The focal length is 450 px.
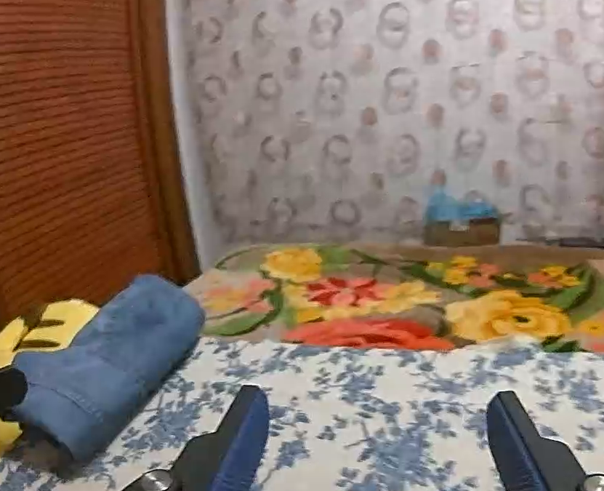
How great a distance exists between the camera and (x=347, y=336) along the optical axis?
1.058m

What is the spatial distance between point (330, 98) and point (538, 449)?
7.128 feet

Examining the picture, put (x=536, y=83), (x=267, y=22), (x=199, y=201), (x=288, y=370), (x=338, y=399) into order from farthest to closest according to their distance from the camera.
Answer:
1. (x=199, y=201)
2. (x=267, y=22)
3. (x=536, y=83)
4. (x=288, y=370)
5. (x=338, y=399)

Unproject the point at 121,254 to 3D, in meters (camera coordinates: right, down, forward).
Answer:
(-0.547, 0.021, 1.277)

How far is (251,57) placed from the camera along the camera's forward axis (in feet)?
7.081

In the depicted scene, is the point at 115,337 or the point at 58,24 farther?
the point at 58,24

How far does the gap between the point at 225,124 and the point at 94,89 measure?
121.2 centimetres

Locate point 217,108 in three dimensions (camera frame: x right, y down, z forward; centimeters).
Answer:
(-46.5, -73.1, 229.8)

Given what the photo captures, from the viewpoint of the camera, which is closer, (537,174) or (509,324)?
(509,324)

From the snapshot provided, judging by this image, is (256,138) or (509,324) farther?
(256,138)

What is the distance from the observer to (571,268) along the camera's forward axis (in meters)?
1.213

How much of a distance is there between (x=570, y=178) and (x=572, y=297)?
1.048 m

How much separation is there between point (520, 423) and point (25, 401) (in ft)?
1.489

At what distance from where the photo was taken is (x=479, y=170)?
2.000 meters

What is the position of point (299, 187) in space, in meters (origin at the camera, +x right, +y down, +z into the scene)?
(-0.015, -0.300, 2.306)

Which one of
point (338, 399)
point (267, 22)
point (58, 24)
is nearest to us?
point (338, 399)

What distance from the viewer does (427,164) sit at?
81.63 inches

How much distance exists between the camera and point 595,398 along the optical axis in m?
0.342

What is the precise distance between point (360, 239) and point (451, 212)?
0.515m

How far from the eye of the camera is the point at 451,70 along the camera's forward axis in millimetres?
1901

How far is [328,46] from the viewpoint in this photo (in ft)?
6.669

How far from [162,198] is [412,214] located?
1239 mm

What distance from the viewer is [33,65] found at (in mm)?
910
